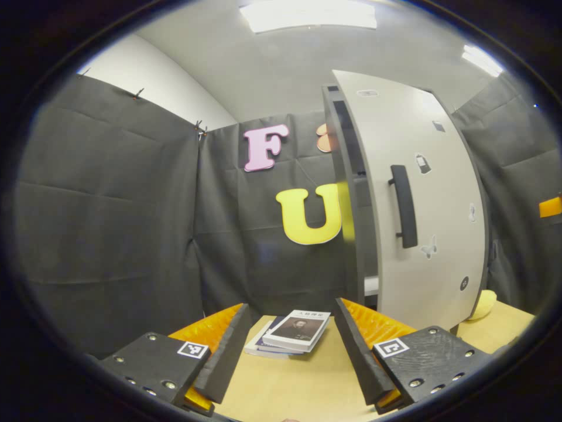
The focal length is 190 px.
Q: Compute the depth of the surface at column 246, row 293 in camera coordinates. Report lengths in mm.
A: 1003 mm
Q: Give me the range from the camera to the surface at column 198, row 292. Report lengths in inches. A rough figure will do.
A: 38 in
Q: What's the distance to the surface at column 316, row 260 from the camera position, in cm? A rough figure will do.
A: 95 cm
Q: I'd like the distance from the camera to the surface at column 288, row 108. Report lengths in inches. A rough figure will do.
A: 95 in
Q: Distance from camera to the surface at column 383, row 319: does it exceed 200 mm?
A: no
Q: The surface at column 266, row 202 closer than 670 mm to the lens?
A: no
